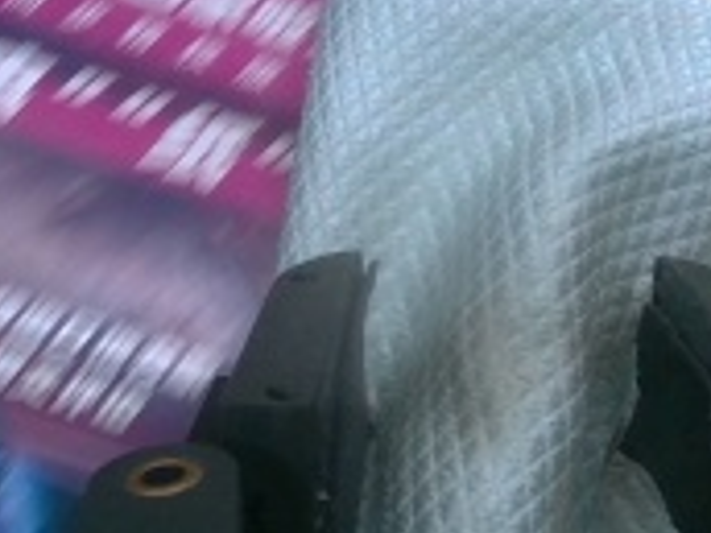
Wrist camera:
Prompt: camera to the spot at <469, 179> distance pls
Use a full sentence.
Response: The estimated depth of the spot at <469, 179> from the camera is 10.3 cm.

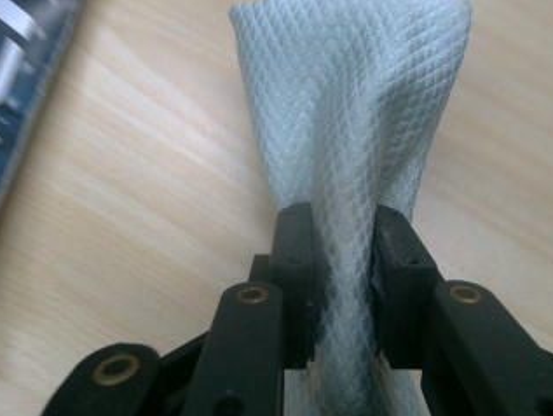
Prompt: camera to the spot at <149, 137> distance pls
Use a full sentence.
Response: The estimated depth of the spot at <149, 137> from the camera is 14.0 cm.

